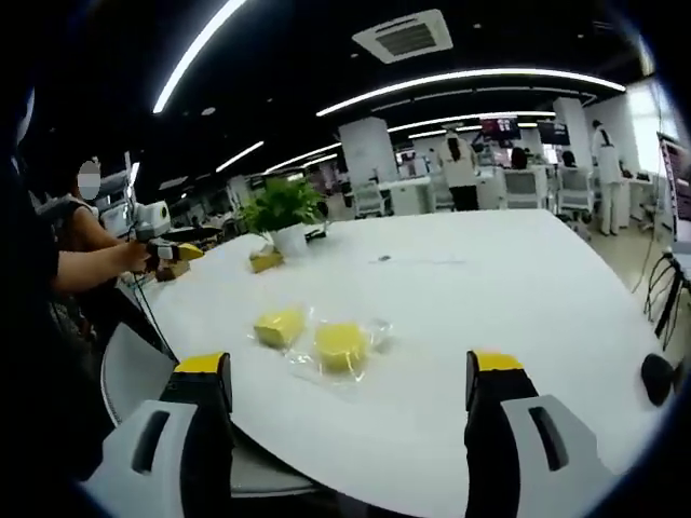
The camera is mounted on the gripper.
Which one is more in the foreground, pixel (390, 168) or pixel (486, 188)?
Measured from the camera, the closer of pixel (390, 168) and pixel (486, 188) is pixel (486, 188).
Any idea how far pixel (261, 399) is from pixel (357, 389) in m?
Taking depth into account, pixel (261, 399) and pixel (357, 389) are 0.15m apart.
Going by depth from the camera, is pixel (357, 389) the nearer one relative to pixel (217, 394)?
nope
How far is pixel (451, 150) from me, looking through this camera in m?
In this image, the depth of pixel (451, 150) is roughly 2.30m.
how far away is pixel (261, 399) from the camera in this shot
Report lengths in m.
The picture puts pixel (261, 399) at a depth of 0.28m.
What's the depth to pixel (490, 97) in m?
The depth of pixel (490, 97) is 4.01m.
